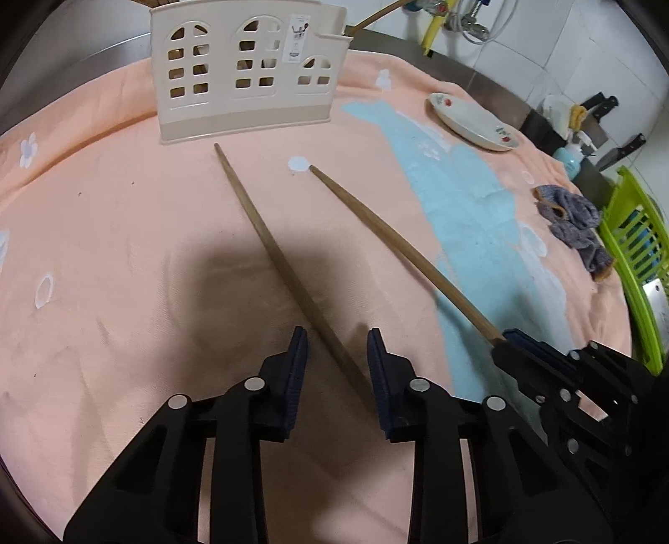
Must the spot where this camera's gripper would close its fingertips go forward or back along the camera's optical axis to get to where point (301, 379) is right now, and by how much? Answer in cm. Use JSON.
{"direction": "back", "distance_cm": 3.5}

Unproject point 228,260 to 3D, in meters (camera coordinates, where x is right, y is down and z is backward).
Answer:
(-0.062, -0.006, -0.139)

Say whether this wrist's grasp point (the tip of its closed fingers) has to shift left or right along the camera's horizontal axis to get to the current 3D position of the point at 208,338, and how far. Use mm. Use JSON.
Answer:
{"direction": "left", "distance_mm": 63}

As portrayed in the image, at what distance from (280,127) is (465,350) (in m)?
0.258

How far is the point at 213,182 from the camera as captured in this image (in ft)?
0.560

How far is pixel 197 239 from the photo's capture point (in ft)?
0.466

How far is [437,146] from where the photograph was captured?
29.4 centimetres

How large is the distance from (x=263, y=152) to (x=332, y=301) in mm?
148

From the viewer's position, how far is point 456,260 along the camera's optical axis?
7.17 inches

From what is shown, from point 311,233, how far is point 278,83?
0.159 metres

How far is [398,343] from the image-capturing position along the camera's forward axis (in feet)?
0.445

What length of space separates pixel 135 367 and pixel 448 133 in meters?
0.457

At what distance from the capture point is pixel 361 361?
0.125m

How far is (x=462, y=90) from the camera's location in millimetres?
398

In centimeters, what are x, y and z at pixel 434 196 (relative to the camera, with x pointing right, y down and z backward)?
(9.1, -7.0, -22.2)

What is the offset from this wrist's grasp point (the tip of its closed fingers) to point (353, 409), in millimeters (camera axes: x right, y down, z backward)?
(8, 32, 19)

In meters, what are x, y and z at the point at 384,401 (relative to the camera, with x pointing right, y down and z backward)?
(0.016, 0.043, -0.076)

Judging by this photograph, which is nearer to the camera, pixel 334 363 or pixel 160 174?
pixel 334 363

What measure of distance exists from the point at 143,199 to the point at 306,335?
0.158m

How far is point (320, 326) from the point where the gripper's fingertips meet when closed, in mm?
10

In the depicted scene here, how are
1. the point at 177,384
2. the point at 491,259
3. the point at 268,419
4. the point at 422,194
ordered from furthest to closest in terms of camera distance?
the point at 422,194
the point at 491,259
the point at 177,384
the point at 268,419

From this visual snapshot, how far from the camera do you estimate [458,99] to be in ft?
1.301

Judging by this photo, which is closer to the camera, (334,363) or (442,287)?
(334,363)

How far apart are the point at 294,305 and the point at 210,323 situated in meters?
0.045

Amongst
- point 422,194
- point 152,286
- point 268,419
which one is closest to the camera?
point 268,419

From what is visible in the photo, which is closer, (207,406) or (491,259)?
(207,406)

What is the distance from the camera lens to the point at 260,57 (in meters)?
0.160
